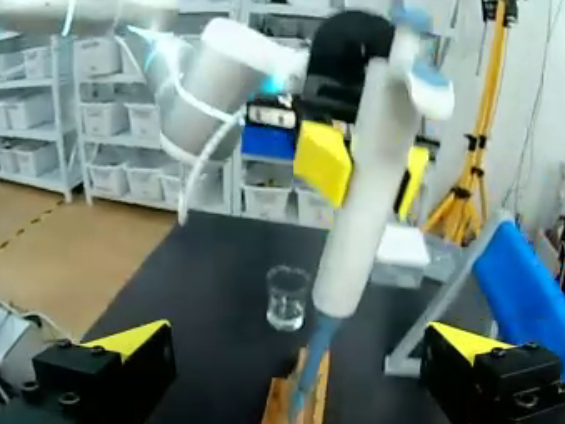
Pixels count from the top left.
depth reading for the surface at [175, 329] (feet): 1.7
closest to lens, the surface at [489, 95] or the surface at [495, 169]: surface at [489, 95]
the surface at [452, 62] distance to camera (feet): 6.1
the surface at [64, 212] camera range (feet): 7.4
